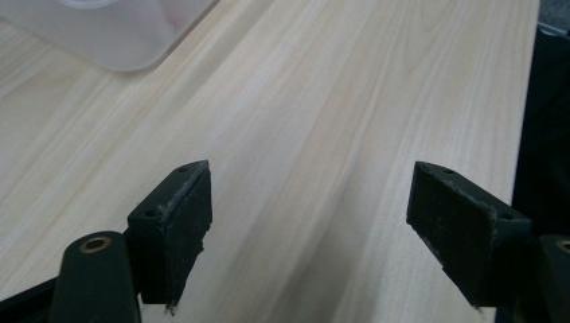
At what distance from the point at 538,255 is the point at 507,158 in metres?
0.116

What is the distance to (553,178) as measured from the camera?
0.219 meters

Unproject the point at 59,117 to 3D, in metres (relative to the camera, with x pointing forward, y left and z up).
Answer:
(0.153, 0.119, 0.023)

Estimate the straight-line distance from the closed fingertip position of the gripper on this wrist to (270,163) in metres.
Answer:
0.039

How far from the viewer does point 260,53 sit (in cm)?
17.7

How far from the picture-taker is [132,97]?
16.0 cm

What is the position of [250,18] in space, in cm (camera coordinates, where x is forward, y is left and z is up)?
(18.8, 2.2, 9.3)

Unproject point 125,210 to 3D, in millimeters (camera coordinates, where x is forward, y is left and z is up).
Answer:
(135, 74, -23)

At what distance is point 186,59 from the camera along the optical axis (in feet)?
0.565

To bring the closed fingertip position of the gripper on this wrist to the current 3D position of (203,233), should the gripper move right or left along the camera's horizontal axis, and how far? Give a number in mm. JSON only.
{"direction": "left", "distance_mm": 35}

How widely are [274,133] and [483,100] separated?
0.125 metres

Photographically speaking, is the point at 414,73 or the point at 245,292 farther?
the point at 414,73

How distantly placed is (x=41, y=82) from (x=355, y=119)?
0.577 ft

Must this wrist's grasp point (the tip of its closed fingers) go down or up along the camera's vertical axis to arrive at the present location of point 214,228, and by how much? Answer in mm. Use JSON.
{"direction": "down", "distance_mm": 23}

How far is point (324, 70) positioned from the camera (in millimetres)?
174

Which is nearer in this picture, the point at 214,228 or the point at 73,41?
the point at 214,228

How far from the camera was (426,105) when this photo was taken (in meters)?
0.167

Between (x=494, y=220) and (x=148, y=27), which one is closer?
(x=494, y=220)

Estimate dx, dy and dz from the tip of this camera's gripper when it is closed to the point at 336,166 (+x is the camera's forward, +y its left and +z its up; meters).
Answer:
(0.036, -0.017, 0.005)

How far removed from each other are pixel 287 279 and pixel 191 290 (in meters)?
0.041

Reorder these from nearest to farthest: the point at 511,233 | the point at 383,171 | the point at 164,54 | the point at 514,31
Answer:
the point at 511,233 < the point at 383,171 < the point at 164,54 < the point at 514,31

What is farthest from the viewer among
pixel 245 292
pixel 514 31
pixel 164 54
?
pixel 514 31

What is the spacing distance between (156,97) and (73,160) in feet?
0.170

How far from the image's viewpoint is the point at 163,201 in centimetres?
7.2

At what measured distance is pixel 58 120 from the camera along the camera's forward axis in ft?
0.500

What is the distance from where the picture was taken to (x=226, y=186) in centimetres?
14.2

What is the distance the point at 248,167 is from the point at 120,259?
3.56 inches
